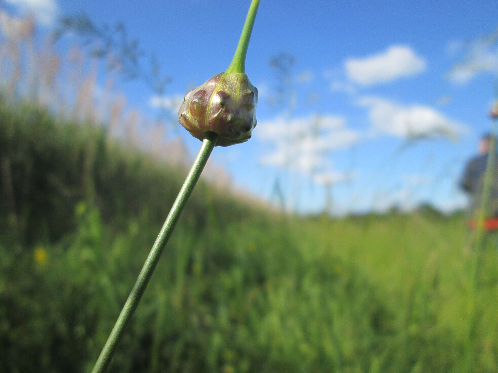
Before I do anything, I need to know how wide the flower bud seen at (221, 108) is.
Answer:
~1.4 cm
